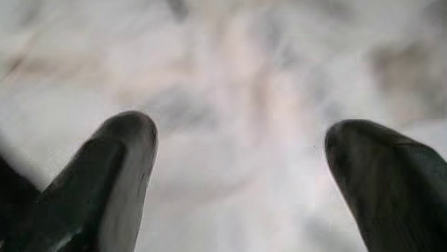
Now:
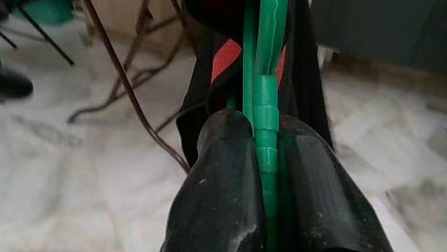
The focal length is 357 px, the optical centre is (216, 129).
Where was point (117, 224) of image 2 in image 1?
[93, 48]
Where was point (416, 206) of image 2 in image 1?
[390, 61]
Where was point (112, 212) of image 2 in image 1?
[88, 36]
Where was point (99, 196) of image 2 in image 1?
[75, 20]
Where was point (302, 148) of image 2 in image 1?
on the gripper
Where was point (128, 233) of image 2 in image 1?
[103, 57]
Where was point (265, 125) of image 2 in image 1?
moved
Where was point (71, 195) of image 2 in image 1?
[45, 15]
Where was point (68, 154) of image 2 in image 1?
out of view
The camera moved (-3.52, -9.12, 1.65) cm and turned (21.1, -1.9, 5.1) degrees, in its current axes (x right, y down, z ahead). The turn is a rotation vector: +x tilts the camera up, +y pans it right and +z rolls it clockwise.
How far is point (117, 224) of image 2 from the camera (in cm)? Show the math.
Match in image 1: (93, 48)
Lens distortion: small
Corrected for the turn = (93, 48) rotated by (-21.1, 1.9, -5.1) degrees = (107, 192)
Disparity in y = 192 - 224 = -32 px
Pixels from centre = 192 - 129 = 63 px
Depth = (focal length * move down - pixels from centre * move ahead) / disparity = (357 * (-9.12) - 63 * 1.65) / (-32) = (-3255.84 - 103.95) / (-32) = -3359.79 / (-32) = 105.0 cm
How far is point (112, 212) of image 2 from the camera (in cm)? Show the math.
Match in image 1: (88, 36)
Lens distortion: small
Corrected for the turn = (88, 36) rotated by (-21.1, 1.9, -5.1) degrees = (102, 181)
Disparity in y = 181 - 212 = -31 px
Pixels from centre = 181 - 129 = 52 px
Depth = (focal length * move down - pixels from centre * move ahead) / disparity = (357 * (-9.12) - 52 * 1.65) / (-31) = (-3255.84 - 85.8) / (-31) = -3341.64 / (-31) = 107.8 cm
